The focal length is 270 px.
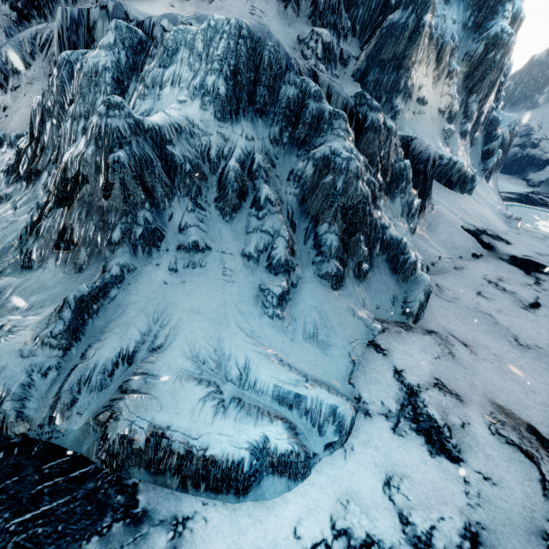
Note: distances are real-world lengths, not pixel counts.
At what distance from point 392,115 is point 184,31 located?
12049mm

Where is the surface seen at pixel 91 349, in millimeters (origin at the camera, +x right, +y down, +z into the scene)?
(-2518, 1032, 3773)

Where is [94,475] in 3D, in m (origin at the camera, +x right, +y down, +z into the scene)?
(-2.04, 2.29, 3.12)

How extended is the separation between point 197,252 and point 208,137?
269cm

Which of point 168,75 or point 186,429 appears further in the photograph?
point 168,75

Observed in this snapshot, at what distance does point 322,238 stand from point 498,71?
1976 cm

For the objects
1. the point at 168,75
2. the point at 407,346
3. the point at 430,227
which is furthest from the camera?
the point at 430,227

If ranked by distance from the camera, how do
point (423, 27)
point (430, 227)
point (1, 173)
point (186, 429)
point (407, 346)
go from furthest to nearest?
point (423, 27) → point (430, 227) → point (1, 173) → point (407, 346) → point (186, 429)

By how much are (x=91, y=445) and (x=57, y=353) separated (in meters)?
1.26

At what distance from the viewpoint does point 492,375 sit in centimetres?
559

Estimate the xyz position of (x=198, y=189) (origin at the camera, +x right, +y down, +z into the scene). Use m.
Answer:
(-1.49, -1.68, 5.39)

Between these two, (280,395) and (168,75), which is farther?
(168,75)

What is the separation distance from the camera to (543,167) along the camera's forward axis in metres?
37.3

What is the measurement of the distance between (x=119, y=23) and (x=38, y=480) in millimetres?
8874

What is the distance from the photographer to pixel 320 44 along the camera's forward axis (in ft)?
44.9

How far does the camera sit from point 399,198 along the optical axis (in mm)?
8906

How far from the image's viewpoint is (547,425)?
4828mm

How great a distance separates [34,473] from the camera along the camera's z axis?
295 cm

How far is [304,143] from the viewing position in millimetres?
6566

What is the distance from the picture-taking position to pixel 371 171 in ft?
23.4

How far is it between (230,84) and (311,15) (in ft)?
44.0

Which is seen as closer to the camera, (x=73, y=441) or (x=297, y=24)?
(x=73, y=441)

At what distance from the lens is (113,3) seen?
271 inches
